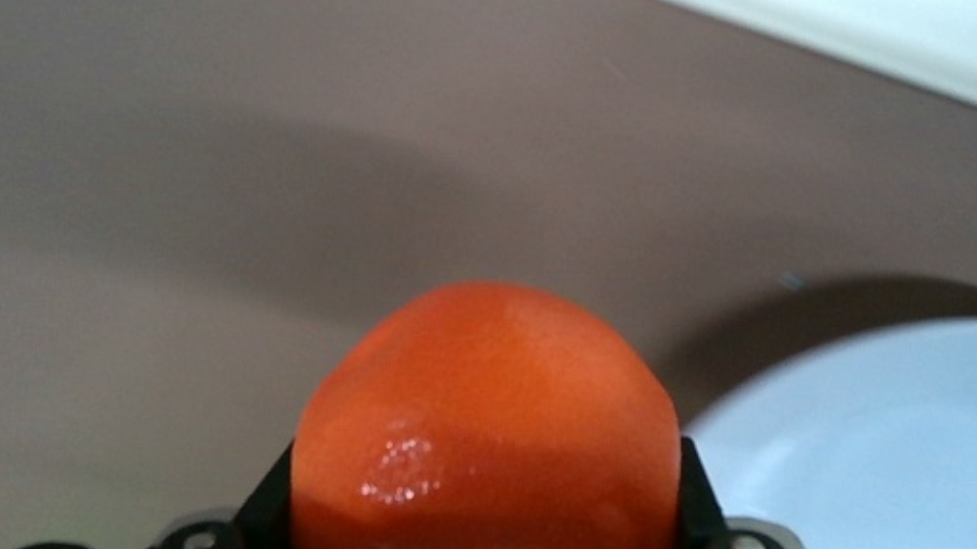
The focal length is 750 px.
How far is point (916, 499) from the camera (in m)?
0.29
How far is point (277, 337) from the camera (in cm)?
28.8
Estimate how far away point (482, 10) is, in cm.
23.4
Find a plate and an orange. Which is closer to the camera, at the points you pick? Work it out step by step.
Plate: at (972, 447), depth: about 28.3 cm
Orange: at (486, 453), depth: about 12.1 cm
Compare the depths: 12.1 < 28.3
Answer: orange
